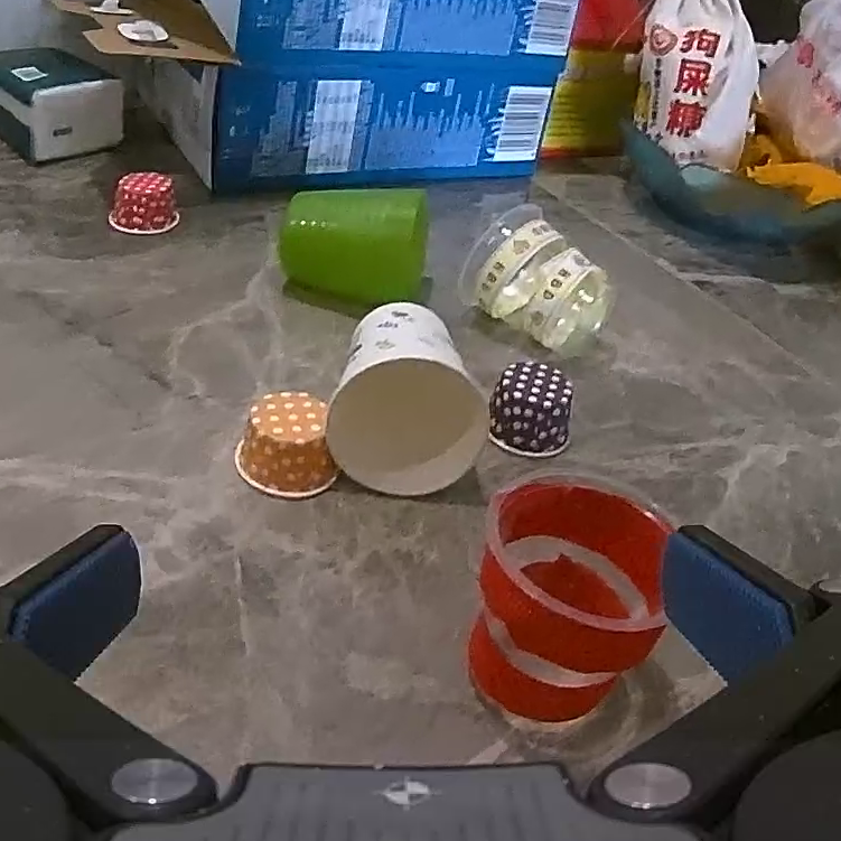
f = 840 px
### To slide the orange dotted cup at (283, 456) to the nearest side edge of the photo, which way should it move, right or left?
left

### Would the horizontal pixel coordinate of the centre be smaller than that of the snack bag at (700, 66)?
yes

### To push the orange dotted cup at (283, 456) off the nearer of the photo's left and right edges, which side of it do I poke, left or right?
right

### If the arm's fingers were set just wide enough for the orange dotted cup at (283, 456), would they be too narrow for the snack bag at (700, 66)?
yes

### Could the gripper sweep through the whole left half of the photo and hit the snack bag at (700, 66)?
no

